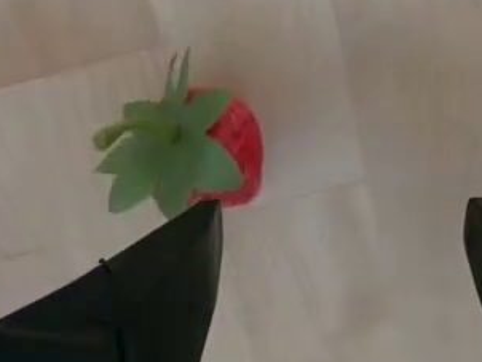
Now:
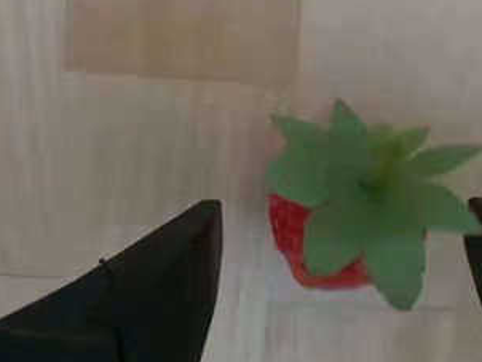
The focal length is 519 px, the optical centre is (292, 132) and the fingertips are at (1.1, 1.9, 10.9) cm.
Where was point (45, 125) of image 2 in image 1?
out of view
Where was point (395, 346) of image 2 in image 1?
[327, 222]
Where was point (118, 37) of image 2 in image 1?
[12, 53]
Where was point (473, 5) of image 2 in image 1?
out of view
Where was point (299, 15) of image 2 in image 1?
out of view
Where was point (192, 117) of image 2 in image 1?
[93, 94]
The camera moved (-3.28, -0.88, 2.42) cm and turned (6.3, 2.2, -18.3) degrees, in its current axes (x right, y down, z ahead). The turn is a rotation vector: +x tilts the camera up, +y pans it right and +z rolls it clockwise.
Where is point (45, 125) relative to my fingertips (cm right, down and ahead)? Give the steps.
Match in image 1: out of view, so can't triangulate
Depth by eye ~ 10.8 cm
Right of the camera = (x - centre x) * depth / focal length = (45 - 292) * 10.8 / 519 = -5.1 cm
Down from the camera = (y - centre y) * depth / focal length = (125 - 132) * 10.8 / 519 = -0.1 cm
Offset = (right, down, depth) - fingertips = (-5.1, -0.1, 10.8) - (1.1, 1.9, 10.9) = (-6.2, -2.0, -0.1) cm
Would closing now pinch that exact spot? no
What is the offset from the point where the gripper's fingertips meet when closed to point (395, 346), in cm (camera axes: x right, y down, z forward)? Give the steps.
Match in image 1: (327, 222)
Lens distortion: small
Corrected for the turn = (327, 222) rotated by (-6.3, -2.2, 18.3) degrees = (268, 285)
Disparity in x = 268 - 395 = -127 px
Pixels from centre = 268 - 292 = -24 px
Depth = (focal length * move right - pixels from centre * move ahead) / disparity = (519 * (-3.28) - (-24) * 2.42) / (-127) = (-1702.32 - (-58.08)) / (-127) = -1644.24 / (-127) = 12.9 cm
Right of the camera = (x - centre x) * depth / focal length = (395 - 292) * 12.9 / 519 = 2.6 cm
Down from the camera = (y - centre y) * depth / focal length = (346 - 132) * 12.9 / 519 = 5.3 cm
Offset = (right, down, depth) - fingertips = (2.6, 5.3, 12.9) - (1.1, 1.9, 10.9) = (1.5, 3.4, 2.0) cm
Would closing now pinch that exact spot? no
